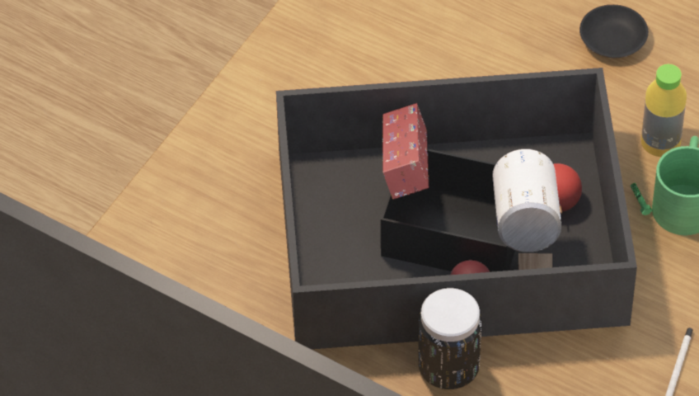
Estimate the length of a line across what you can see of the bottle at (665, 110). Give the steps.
Physical size ≈ 4.8 cm
Opposite edges: (645, 108), (684, 112)
Apparent size = sqrt((684 - 645)^2 + (112 - 108)^2) = 39 px
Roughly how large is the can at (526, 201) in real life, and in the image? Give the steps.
Physical size ≈ 12.6 cm
Opposite edges: (521, 149), (532, 251)
Apparent size = sqrt((532 - 521)^2 + (251 - 149)^2) = 103 px
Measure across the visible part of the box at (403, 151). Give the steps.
Physical size ≈ 5.4 cm
Opposite edges: (382, 152), (426, 150)
Apparent size = sqrt((426 - 382)^2 + (152 - 150)^2) = 44 px
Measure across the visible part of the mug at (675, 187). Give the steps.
Physical size ≈ 10.5 cm
Opposite edges: (675, 148), (675, 233)
Apparent size = 233 - 148 = 85 px
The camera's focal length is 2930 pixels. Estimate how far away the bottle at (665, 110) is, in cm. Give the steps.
Distance from the camera = focal length * physical size / apparent size = 2930 * 4.8 / 39 = 360.6 cm
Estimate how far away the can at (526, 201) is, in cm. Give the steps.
Distance from the camera = focal length * physical size / apparent size = 2930 * 12.6 / 103 = 358.4 cm
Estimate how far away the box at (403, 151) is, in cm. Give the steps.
Distance from the camera = focal length * physical size / apparent size = 2930 * 5.4 / 44 = 359.6 cm
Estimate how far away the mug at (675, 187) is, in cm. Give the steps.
Distance from the camera = focal length * physical size / apparent size = 2930 * 10.5 / 85 = 361.9 cm
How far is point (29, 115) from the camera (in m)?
4.895
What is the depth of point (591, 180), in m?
3.615
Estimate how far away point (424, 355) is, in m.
3.398
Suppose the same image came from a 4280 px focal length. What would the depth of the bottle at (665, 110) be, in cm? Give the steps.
Distance from the camera = focal length * physical size / apparent size = 4280 * 4.8 / 39 = 526.8 cm
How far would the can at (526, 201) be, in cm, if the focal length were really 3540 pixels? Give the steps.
Distance from the camera = focal length * physical size / apparent size = 3540 * 12.6 / 103 = 433.0 cm
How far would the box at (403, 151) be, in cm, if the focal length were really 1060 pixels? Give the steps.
Distance from the camera = focal length * physical size / apparent size = 1060 * 5.4 / 44 = 130.1 cm
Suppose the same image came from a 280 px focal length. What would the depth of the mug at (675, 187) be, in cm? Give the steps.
Distance from the camera = focal length * physical size / apparent size = 280 * 10.5 / 85 = 34.6 cm
